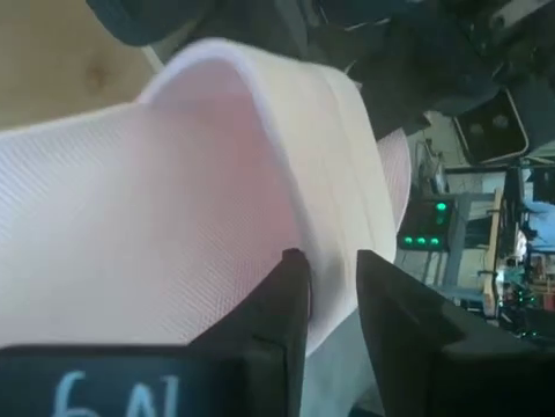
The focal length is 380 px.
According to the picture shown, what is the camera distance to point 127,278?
154 millimetres

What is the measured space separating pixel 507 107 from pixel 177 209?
0.626 ft

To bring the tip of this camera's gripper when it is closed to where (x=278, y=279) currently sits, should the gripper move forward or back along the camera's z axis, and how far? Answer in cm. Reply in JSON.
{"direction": "back", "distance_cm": 2.7}

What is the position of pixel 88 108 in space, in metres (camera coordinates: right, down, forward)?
(-0.204, -0.108, 0.407)

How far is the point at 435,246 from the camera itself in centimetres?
344.7

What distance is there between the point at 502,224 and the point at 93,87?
3.832 m

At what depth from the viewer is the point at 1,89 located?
34.3cm

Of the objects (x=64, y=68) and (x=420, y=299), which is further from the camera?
(x=64, y=68)

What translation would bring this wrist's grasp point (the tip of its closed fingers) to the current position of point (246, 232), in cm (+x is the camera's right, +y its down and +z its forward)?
(-2.8, -0.8, 5.7)

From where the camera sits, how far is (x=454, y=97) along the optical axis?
205 millimetres

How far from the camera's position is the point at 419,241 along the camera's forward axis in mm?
3503

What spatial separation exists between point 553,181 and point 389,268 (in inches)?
188.19

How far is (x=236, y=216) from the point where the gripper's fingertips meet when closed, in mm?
68

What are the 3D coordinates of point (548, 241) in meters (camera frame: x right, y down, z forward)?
(2.727, 0.331, 3.626)

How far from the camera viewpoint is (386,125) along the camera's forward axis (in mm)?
210

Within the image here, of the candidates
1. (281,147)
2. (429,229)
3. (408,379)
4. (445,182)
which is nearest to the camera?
(408,379)

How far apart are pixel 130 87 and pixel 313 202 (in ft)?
1.349

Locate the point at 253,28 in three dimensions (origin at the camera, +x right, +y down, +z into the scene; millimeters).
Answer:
(-23, -176, 362)

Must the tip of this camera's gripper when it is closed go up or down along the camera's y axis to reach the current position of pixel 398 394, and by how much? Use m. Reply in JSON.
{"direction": "down", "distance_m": 0.019}

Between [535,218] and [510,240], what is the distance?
0.649m

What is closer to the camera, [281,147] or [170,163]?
[281,147]

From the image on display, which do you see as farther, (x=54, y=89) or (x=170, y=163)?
(x=54, y=89)

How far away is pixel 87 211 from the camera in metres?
0.149

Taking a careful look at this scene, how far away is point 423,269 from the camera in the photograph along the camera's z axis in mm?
3676

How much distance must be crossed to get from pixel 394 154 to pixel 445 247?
11.568 ft

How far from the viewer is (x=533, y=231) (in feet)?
12.283

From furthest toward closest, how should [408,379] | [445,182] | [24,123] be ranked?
1. [445,182]
2. [24,123]
3. [408,379]
